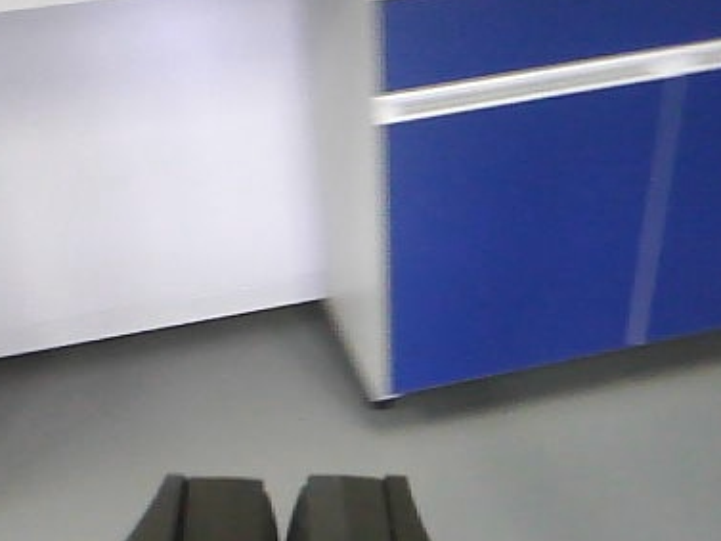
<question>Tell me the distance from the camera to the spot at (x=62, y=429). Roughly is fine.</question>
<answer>5ft</answer>
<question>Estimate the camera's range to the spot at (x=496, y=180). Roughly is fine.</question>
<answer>4ft</answer>
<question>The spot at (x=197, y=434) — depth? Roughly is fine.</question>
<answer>5ft</answer>
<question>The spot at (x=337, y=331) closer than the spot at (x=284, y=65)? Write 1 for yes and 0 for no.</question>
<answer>0</answer>
